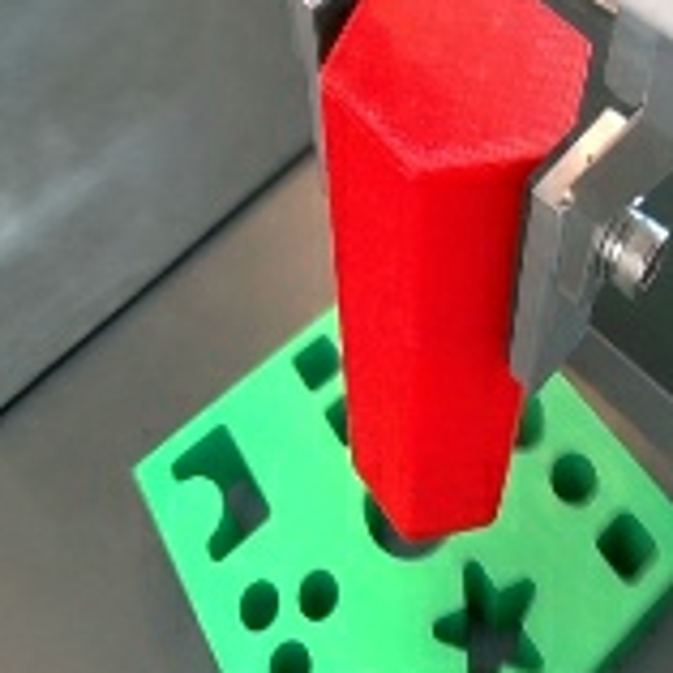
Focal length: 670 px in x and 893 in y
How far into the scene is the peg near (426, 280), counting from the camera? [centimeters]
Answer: 12.2 centimeters
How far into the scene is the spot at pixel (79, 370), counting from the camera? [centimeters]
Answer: 52.2 centimeters
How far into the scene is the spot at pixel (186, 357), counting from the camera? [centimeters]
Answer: 51.2 centimeters
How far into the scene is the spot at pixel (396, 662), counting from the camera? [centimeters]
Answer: 33.0 centimeters
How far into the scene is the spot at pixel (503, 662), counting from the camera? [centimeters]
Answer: 35.9 centimeters
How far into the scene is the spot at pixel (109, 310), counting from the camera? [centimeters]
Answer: 54.4 centimeters
